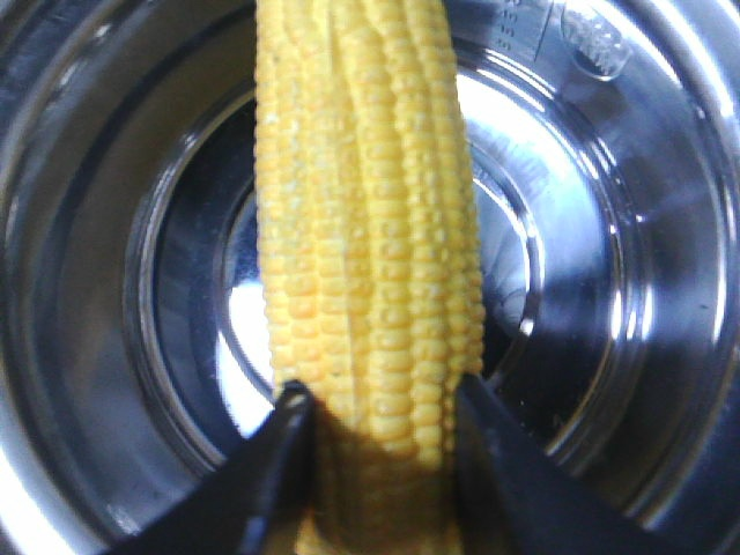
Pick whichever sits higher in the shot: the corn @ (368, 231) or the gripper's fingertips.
the corn @ (368, 231)
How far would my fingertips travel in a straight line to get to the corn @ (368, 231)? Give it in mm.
roughly 43 millimetres
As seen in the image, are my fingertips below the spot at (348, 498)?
no
